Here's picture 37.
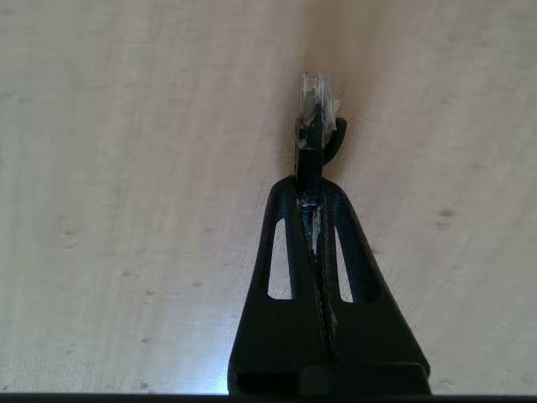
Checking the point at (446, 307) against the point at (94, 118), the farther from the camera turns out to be the point at (446, 307).
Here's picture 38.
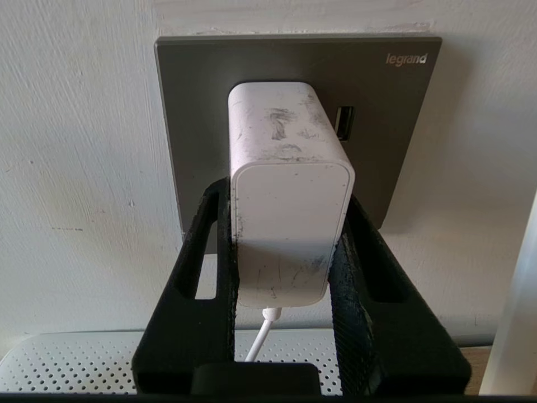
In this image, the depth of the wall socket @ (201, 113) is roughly five inches.
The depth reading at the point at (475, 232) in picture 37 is five inches.
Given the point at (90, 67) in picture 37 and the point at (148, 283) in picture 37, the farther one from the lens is the point at (148, 283) in picture 37.
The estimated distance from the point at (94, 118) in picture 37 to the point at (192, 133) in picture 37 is one inch.
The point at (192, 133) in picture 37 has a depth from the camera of four inches.
